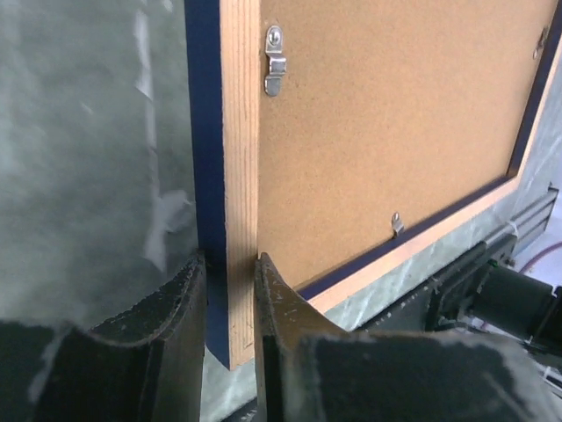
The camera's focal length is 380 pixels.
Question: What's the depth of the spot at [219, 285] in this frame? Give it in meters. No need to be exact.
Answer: 0.15 m

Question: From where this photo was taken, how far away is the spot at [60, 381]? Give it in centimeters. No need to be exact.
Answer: 3 cm

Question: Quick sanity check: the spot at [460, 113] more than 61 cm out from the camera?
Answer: No

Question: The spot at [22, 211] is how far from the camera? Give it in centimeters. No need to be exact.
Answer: 10 cm

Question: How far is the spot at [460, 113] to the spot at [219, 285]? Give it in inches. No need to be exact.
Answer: 8 in

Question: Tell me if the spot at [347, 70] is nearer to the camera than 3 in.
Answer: No

